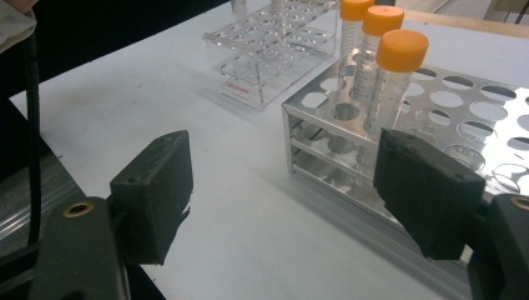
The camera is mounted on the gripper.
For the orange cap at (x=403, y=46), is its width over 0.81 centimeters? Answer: yes
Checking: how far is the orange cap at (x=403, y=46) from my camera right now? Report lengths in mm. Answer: 118
